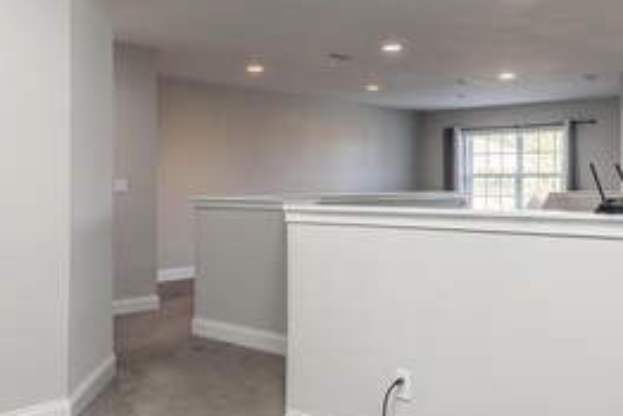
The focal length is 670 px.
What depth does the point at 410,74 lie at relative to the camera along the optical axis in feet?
25.2

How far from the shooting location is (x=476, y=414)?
2.53 metres

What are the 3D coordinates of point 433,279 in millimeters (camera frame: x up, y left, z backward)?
(-276, -483, -2627)

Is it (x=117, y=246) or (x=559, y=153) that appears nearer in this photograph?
(x=117, y=246)

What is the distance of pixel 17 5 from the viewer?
10.2 feet

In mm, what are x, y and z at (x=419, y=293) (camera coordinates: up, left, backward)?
(-338, -434, -2677)

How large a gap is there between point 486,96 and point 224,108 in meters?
3.76

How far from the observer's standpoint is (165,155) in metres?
7.88

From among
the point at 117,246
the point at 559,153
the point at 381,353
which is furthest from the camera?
the point at 559,153

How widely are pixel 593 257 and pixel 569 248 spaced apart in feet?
0.28

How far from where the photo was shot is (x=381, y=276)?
9.17ft

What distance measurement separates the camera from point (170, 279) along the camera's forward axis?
799cm

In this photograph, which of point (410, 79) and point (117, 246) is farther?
point (410, 79)

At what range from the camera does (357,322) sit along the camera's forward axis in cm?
289

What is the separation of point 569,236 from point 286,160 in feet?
24.0

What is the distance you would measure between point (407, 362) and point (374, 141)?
8.46m

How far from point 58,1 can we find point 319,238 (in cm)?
174

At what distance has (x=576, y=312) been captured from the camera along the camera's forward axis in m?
2.24

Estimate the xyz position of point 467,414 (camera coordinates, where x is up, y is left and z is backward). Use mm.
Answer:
(-779, -591, -2552)

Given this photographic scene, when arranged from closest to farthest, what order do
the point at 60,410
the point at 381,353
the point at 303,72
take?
the point at 381,353
the point at 60,410
the point at 303,72

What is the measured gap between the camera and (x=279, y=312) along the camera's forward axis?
15.6 ft

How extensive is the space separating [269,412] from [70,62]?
6.74 feet

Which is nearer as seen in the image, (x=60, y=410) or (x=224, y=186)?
(x=60, y=410)
